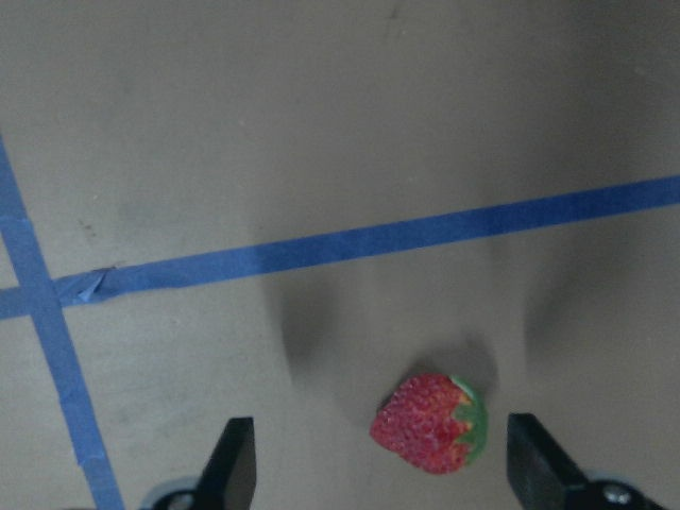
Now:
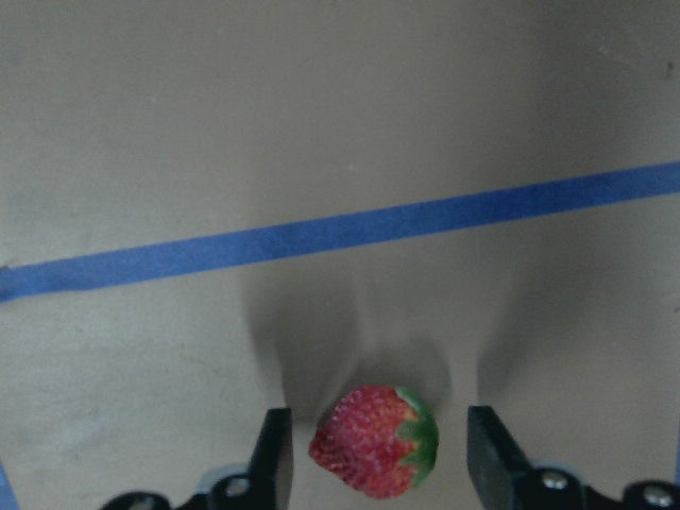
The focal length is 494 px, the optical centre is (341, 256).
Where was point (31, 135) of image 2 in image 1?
[139, 155]
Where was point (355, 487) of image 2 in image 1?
[414, 463]
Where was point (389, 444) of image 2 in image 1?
[446, 425]
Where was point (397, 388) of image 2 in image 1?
[452, 376]
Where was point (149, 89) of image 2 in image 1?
[239, 114]
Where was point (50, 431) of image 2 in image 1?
[144, 411]
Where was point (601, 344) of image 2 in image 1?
[636, 338]
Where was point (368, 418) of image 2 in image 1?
[426, 401]
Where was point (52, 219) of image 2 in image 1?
[154, 226]
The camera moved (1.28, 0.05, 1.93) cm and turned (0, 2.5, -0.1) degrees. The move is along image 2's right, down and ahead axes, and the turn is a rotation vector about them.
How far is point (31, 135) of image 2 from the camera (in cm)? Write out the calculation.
Same point in image 1: (139, 155)
Lens distortion: small
Without the rotation = (139, 155) rotated by (0, -2.5, 0.1) degrees = (114, 153)
Shift in x = 114 - 31 = 83 px
Pixels from centre = 114 - 341 = -227 px
Depth = (focal length * move right - pixels from centre * move ahead) / shift = (494 * 1.28 - (-227) * 1.93) / 83 = (632.32 - (-438.11)) / 83 = 1070.43 / 83 = 12.9 cm
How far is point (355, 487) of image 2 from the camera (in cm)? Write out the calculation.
Same point in image 1: (414, 463)
Lens distortion: small
Without the rotation = (414, 463) rotated by (0, -2.5, 0.1) degrees = (392, 462)
Shift in x = 392 - 355 = 37 px
Pixels from centre = 392 - 341 = 51 px
Depth = (focal length * move right - pixels from centre * move ahead) / shift = (494 * 1.28 - 51 * 1.93) / 37 = (632.32 - 98.43) / 37 = 533.89 / 37 = 14.4 cm
